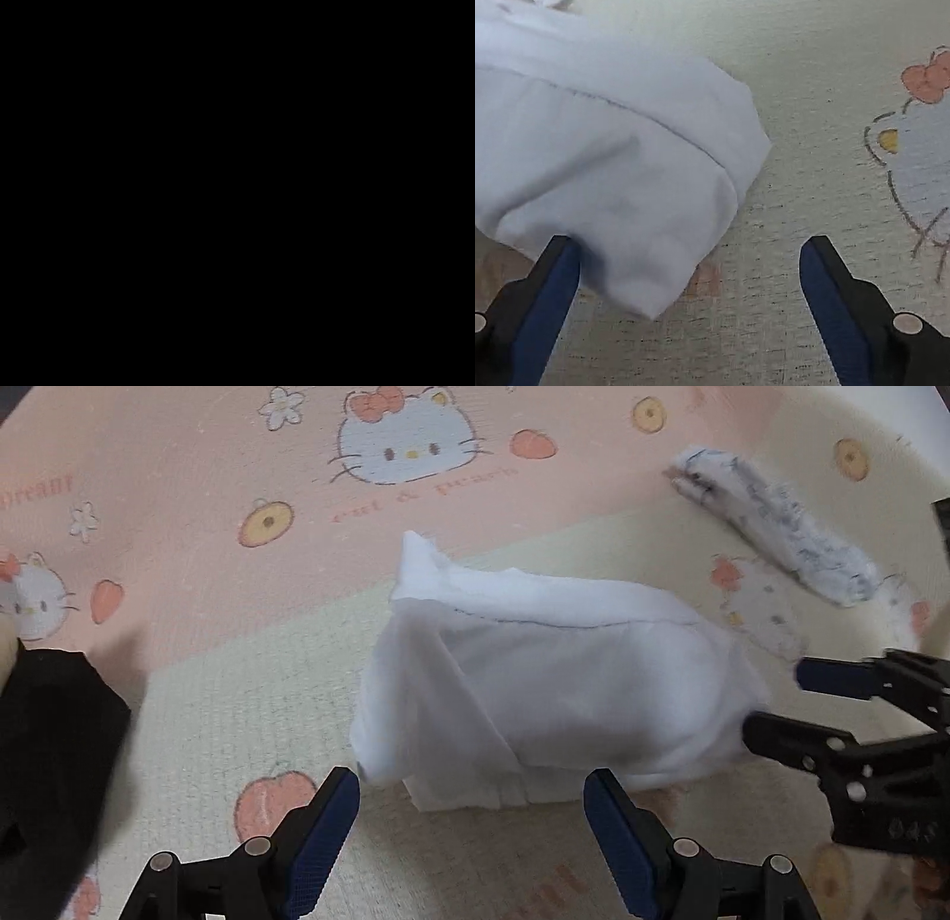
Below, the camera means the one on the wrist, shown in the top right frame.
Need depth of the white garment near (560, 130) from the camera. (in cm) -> I'd estimate 11.6 centimetres.
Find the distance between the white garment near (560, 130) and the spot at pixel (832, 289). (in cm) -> Approximately 8.8 centimetres.
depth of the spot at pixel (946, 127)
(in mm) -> It's about 188 millimetres away.
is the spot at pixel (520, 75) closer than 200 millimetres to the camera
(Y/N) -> Y
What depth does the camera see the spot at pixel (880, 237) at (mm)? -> It's about 168 millimetres away.
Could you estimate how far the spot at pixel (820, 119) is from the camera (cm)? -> Estimated at 19.5 centimetres.
